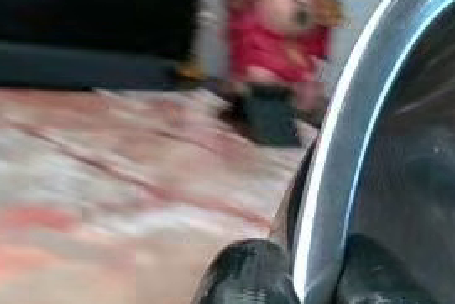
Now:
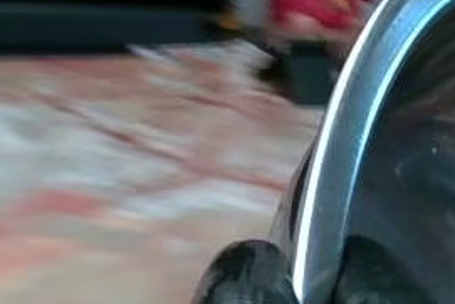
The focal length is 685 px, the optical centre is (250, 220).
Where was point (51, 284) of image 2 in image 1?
[29, 288]
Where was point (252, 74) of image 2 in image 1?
[215, 115]
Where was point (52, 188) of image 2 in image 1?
[28, 205]
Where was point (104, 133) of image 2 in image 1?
[76, 159]
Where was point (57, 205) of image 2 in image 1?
[33, 219]
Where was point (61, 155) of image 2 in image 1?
[35, 175]
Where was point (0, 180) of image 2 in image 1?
out of view
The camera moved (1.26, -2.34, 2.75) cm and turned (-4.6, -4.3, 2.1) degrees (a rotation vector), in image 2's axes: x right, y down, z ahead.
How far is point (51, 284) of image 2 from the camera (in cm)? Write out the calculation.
Same point in image 1: (29, 288)
Lens distortion: small
With the camera's turn undone = (29, 288) rotated by (4.6, 4.3, -2.1) degrees = (87, 239)
Disparity in y = 239 − 284 = -45 px
Pixels from centre = 239 − 220 = 19 px
Depth = (focal length × move down − pixels from centre × move ahead) ÷ disparity = (685 × (-2.34) − 19 × 2.75) ÷ (-45) = (-1602.9 − 52.25) ÷ (-45) = -1655.15 ÷ (-45) = 36.8 cm
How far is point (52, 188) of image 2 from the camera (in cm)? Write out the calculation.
Same point in image 1: (28, 205)
Lens distortion: small
With the camera's turn undone = (28, 205) rotated by (4.6, 4.3, -2.1) degrees = (81, 158)
Disparity in y = 158 − 188 = -30 px
Pixels from centre = 158 − 220 = -62 px
Depth = (focal length × move down − pixels from centre × move ahead) ÷ disparity = (685 × (-2.34) − (-62) × 2.75) ÷ (-30) = (-1602.9 − (-170.5)) ÷ (-30) = -1432.4 ÷ (-30) = 47.7 cm
